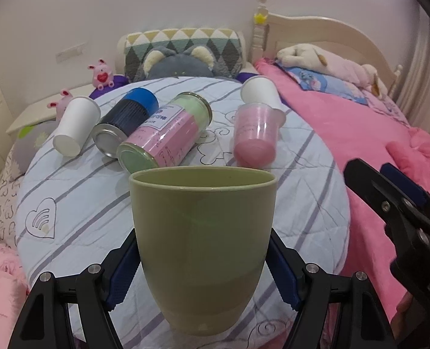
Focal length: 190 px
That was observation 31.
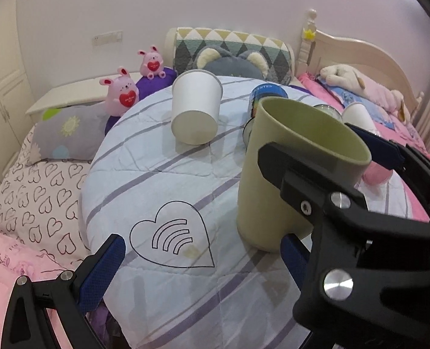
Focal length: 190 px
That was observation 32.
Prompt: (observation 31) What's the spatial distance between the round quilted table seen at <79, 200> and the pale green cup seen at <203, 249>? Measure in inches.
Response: 8

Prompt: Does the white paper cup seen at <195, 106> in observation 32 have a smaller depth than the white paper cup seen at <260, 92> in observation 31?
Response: yes

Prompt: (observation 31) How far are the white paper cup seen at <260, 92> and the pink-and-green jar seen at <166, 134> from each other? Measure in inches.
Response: 7

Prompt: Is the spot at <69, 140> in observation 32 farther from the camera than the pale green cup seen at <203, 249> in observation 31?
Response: yes

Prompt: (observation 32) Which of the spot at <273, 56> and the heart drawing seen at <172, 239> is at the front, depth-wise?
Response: heart drawing seen at <172, 239>

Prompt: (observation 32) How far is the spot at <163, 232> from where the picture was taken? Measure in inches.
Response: 6

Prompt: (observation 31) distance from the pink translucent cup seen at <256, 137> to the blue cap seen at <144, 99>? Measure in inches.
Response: 7

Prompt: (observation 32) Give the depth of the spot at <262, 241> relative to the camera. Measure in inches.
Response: 5

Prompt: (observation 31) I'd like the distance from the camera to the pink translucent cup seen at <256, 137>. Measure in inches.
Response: 8

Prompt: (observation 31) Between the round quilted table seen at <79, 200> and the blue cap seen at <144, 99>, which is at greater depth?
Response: blue cap

